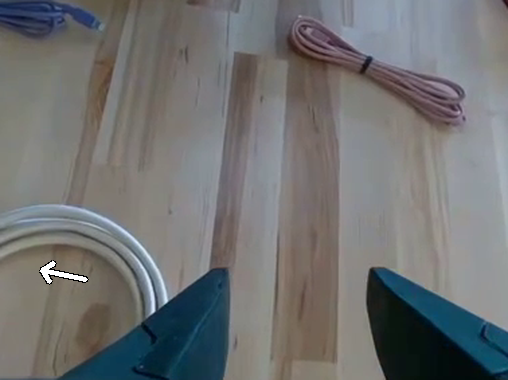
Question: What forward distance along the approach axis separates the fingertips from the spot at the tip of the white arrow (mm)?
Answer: The axial distance from the jaws to the spot at the tip of the white arrow is 146 mm.

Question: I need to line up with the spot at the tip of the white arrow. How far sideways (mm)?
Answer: The left-right offset of the spot at the tip of the white arrow with respect to the end effector is 150 mm left.

